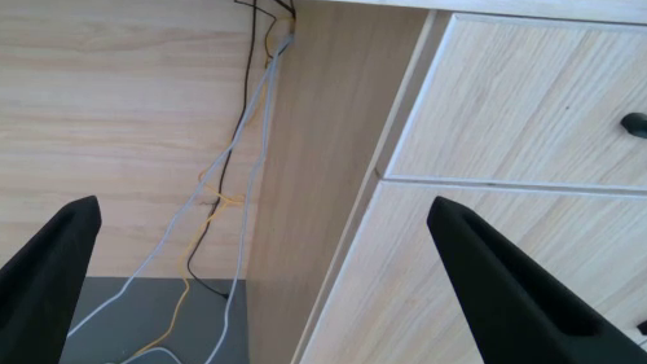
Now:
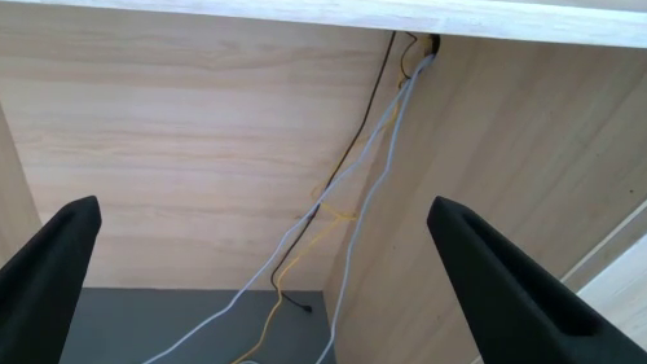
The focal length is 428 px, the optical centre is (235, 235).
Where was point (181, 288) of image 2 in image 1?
[103, 275]
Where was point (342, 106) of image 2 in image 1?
[221, 89]
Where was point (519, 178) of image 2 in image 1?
[323, 151]
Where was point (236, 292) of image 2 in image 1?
[156, 279]
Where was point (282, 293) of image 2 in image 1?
[199, 280]
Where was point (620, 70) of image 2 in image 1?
[365, 34]
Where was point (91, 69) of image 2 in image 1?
out of view
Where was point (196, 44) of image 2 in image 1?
[60, 26]
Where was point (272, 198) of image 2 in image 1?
[173, 184]
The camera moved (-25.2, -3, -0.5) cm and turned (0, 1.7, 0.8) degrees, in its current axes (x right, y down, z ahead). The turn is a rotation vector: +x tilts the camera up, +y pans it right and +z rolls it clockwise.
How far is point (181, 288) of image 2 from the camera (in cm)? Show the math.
In image 1: (103, 275)
Lens distortion: small
Corrected for the turn = (103, 275) rotated by (0, -1.7, -0.8) degrees = (90, 277)
Parallax in x = 90 - 181 = -91 px
Pixels from centre = 90 - 235 = -145 px
Depth = (focal length * move right - pixels from centre * move ahead) / parallax = (428 * (-25.2) - (-145) * (-0.5)) / (-91) = (-10785.6 - 72.5) / (-91) = -10858.1 / (-91) = 119.3 cm
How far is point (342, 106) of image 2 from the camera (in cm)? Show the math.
In image 1: (221, 89)
Lens distortion: small
Corrected for the turn = (221, 89) rotated by (0, -1.7, -0.8) degrees = (206, 89)
Parallax in x = 206 - 342 = -136 px
Pixels from centre = 206 - 235 = -29 px
Depth = (focal length * move right - pixels from centre * move ahead) / parallax = (428 * (-25.2) - (-29) * (-0.5)) / (-136) = (-10785.6 - 14.5) / (-136) = -10800.1 / (-136) = 79.4 cm
